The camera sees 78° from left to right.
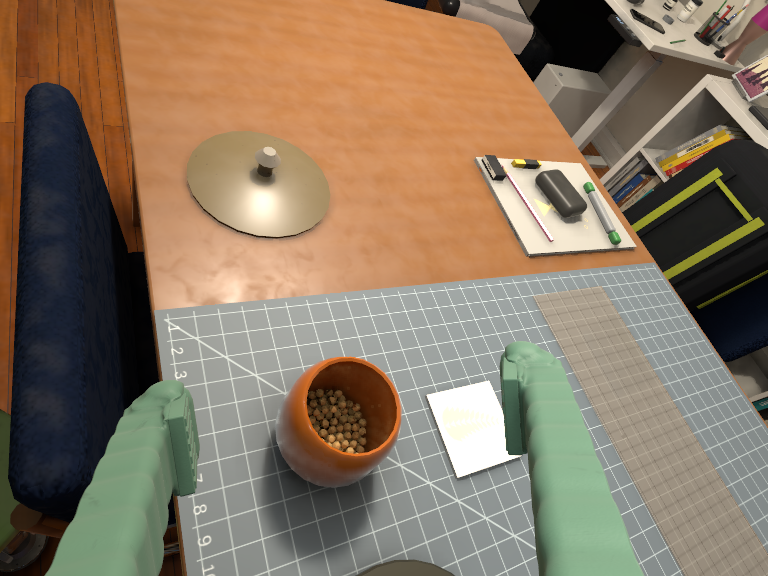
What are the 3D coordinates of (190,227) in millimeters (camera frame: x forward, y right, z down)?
(567, -230, -72)

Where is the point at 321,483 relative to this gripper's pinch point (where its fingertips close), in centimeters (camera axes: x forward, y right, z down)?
(19.5, -4.0, 12.0)

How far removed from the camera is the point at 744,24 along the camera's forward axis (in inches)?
82.03

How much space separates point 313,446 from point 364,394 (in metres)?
0.114

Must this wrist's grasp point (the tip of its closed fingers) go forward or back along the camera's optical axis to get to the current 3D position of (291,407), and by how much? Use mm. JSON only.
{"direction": "forward", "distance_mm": 178}

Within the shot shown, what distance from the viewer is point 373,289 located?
0.616 metres

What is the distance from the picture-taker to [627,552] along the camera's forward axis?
90 mm

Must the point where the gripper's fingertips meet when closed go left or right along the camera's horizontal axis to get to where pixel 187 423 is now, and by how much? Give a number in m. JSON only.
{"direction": "left", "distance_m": 0.064}

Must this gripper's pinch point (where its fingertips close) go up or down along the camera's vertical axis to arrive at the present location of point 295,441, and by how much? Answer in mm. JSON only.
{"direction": "down", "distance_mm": 74}

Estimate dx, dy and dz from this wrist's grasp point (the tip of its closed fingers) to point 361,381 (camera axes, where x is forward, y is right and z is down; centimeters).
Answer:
(25.3, -0.7, 4.0)

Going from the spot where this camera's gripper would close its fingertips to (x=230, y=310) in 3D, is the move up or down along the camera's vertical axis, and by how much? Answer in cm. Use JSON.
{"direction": "up", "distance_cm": 2.9}

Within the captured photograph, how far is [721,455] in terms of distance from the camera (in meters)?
0.692

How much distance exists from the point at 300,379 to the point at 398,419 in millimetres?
93

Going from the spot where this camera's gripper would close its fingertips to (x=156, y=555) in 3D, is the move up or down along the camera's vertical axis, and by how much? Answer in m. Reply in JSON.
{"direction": "down", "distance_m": 0.021}

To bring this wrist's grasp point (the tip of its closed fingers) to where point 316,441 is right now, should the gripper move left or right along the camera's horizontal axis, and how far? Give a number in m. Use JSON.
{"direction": "left", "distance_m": 0.039}

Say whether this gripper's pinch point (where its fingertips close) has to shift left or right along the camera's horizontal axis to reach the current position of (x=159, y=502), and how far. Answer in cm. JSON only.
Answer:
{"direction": "left", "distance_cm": 5.5}

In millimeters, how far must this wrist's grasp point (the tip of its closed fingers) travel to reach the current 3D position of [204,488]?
274

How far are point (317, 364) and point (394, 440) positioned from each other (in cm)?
9.5

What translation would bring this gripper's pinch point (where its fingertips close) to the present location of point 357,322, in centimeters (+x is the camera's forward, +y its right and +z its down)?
(35.2, -1.7, -1.2)

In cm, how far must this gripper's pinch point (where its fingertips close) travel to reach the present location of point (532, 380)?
8.5
